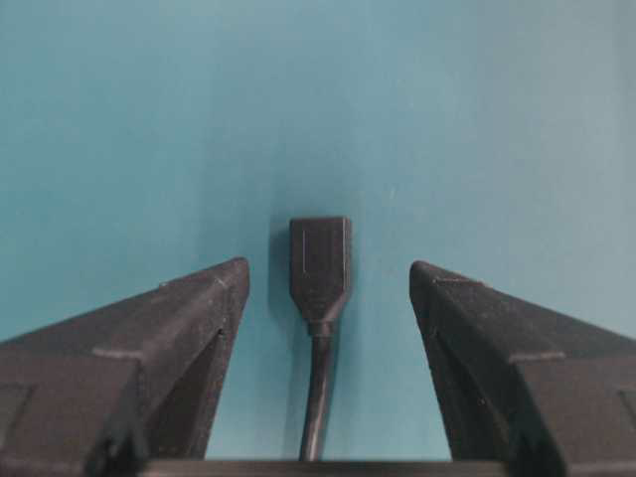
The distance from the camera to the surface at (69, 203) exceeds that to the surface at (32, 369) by 107 millimetres.
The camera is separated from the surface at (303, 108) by 184 millimetres.
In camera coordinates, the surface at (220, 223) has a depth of 181 millimetres.
